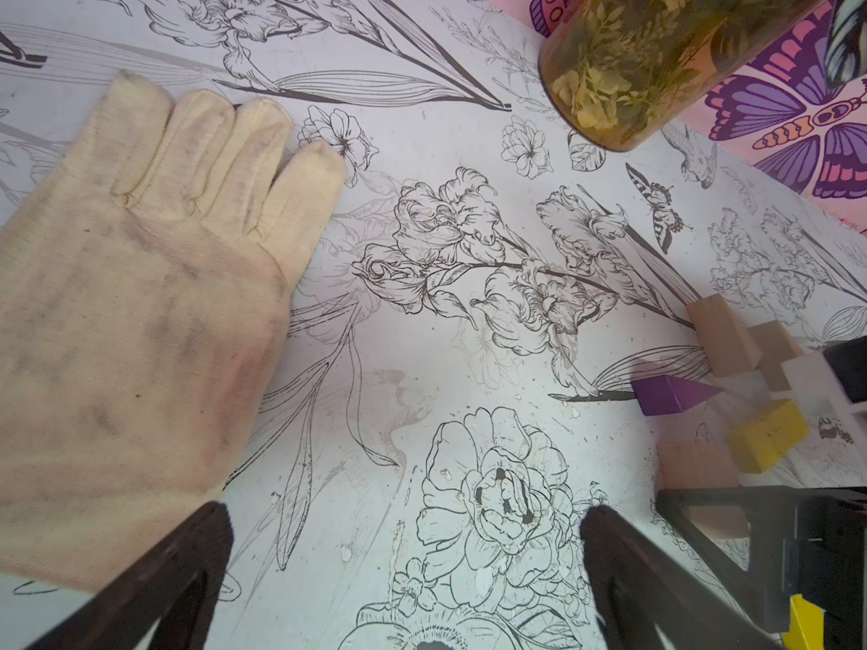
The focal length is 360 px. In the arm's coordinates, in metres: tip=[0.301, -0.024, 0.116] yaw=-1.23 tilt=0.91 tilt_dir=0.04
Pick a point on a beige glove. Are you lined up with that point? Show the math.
Beige glove: pixel (91, 359)
Going straight down, the gripper lands at: (335, 502)
Error right in the picture ≈ -0.116 m
Error up in the picture ≈ 0.058 m
Picture right, in the arm's axes = (cos(yaw), sin(yaw)) = (cos(-1.23), sin(-1.23)) = (0.334, -0.942)
Picture up, in the arm's axes = (-sin(yaw), cos(yaw)) = (0.942, 0.334)
Move = error right × picture right + error up × picture up = -0.116 × (0.334, -0.942) + 0.058 × (0.942, 0.334) = (0.016, 0.129) m
Target = tip + move = (0.301, -0.024) + (0.016, 0.129) = (0.317, 0.105) m
Length of the move = √(0.016² + 0.129²) = 0.130 m
Lined up (within 0.02 m)? 0.130 ≥ 0.02, so no
